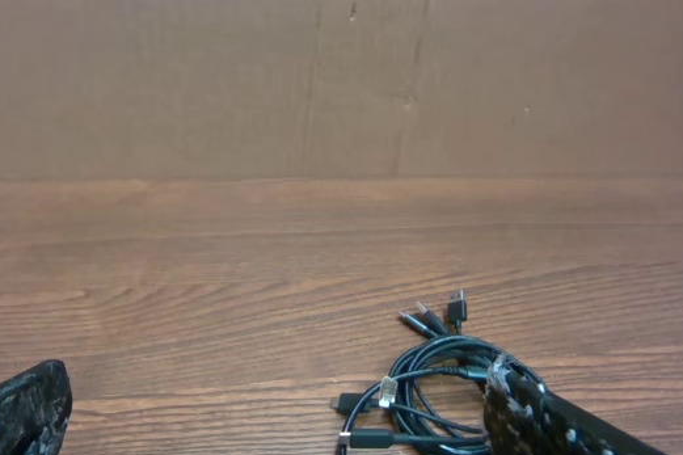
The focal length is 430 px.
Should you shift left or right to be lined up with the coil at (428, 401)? right
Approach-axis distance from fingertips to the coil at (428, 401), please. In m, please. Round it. 0.14
